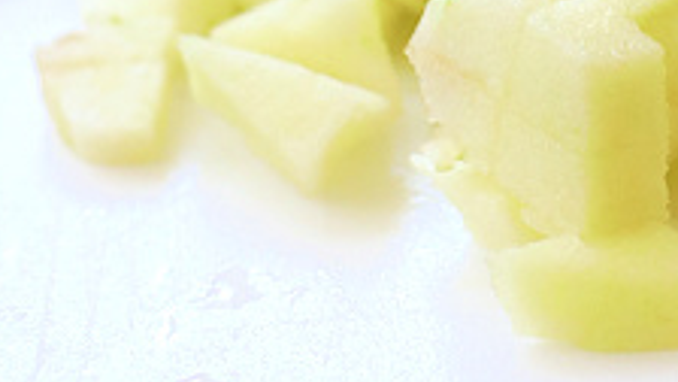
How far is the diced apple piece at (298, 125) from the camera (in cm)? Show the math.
Edges: (179, 51), (391, 126)
True span ≈ 2.1 cm
Span in pixels = √((391 - 179)² + (126 - 51)²) = 225 px
Focal length ≈ 6550 px
Distance = focal length · true span / span in pixels = 6550 · 2.1 / 225 = 61.1 cm
